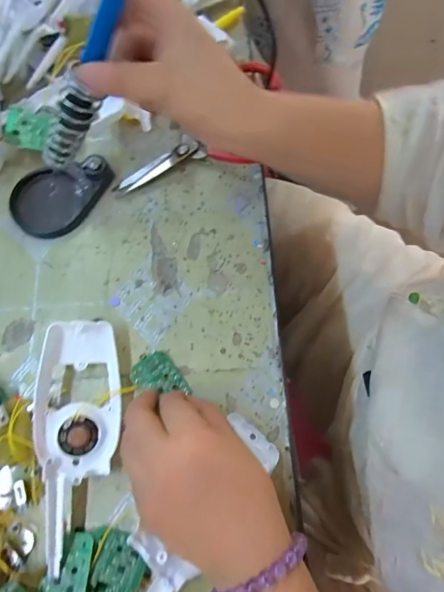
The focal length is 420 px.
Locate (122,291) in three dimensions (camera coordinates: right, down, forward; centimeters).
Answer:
(-8.4, -0.4, 35.4)

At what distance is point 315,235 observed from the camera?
0.504 meters

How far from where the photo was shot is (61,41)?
390 millimetres

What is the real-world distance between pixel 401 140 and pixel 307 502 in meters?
0.379

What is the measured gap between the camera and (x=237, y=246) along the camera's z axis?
0.363 m

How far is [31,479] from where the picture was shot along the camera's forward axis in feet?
1.015

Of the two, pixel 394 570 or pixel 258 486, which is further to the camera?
pixel 394 570

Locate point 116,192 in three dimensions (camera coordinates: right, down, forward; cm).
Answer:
(-9.6, -9.5, 38.3)

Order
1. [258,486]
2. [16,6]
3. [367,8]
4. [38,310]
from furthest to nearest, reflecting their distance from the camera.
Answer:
[367,8] > [16,6] > [38,310] > [258,486]

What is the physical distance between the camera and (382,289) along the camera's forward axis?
465 millimetres

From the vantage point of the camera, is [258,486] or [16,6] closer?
[258,486]

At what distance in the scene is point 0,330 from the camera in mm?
348

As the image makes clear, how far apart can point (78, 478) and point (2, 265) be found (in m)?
0.193

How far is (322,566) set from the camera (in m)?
0.398

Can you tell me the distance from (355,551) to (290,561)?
19.9 centimetres

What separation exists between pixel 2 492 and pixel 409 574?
0.938 feet

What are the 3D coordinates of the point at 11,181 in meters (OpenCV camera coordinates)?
(-0.193, -0.105, 0.385)

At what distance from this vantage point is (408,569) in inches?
10.98

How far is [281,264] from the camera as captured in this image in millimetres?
517

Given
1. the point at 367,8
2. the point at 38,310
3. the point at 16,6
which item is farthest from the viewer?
the point at 367,8

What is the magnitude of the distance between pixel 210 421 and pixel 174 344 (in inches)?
3.33

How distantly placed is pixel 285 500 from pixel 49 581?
16.6 cm

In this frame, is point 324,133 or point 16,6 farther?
point 16,6
